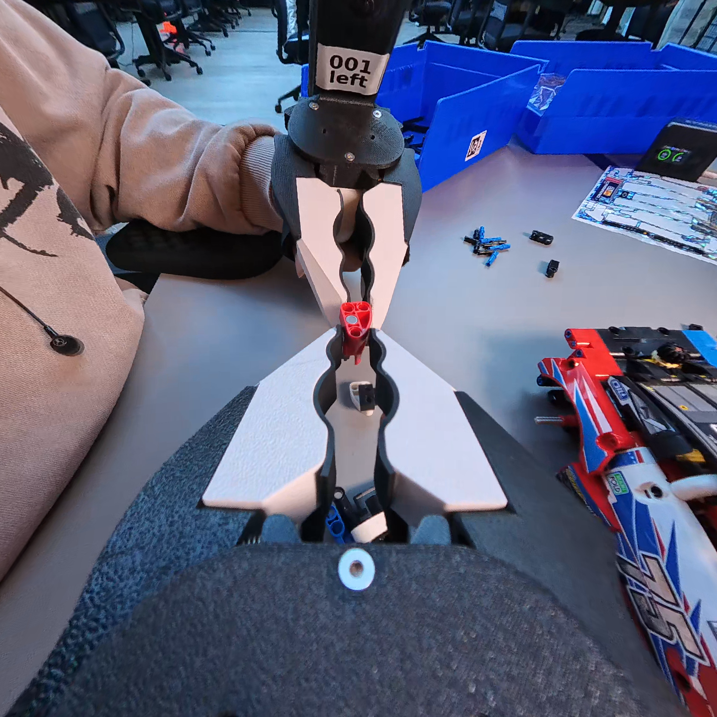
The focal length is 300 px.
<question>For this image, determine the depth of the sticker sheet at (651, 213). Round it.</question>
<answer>0.37 meters</answer>
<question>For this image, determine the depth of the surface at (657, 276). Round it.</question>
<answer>0.30 meters</answer>
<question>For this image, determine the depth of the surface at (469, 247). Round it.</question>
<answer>0.33 meters</answer>
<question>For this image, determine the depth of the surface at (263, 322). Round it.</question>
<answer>0.26 meters</answer>
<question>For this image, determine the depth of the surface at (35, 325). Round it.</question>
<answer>0.18 meters</answer>
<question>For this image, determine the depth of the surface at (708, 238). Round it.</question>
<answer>0.34 meters</answer>
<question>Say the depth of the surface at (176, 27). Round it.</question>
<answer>3.57 meters</answer>
